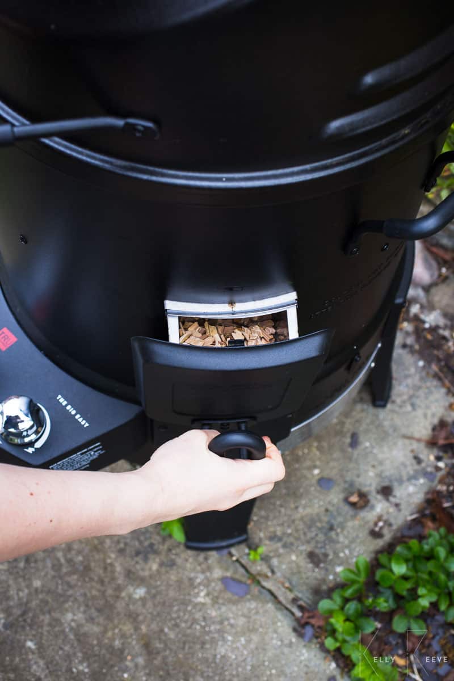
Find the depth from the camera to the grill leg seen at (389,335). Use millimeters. Approximately 1112mm
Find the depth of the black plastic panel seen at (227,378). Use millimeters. Approximately 774mm
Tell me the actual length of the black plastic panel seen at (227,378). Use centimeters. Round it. Approximately 15cm
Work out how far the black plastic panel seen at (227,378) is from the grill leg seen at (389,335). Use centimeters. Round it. Approximately 39cm
